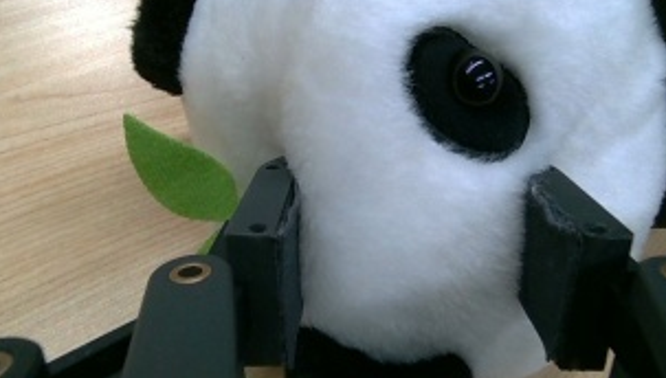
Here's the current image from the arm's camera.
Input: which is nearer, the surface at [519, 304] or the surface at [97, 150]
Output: The surface at [519, 304] sits closer.
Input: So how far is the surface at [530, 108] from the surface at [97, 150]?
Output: 14.6 cm or so.
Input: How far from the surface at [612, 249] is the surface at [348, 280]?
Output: The distance is about 3.9 cm.
